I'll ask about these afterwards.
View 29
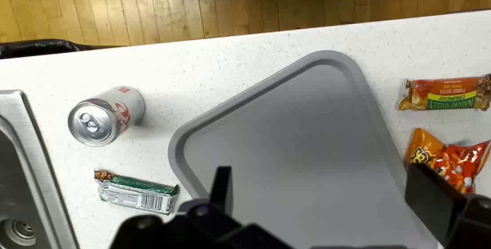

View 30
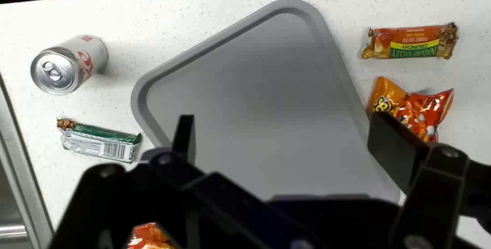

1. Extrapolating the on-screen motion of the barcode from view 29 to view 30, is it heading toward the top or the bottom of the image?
The top
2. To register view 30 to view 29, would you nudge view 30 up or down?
Down
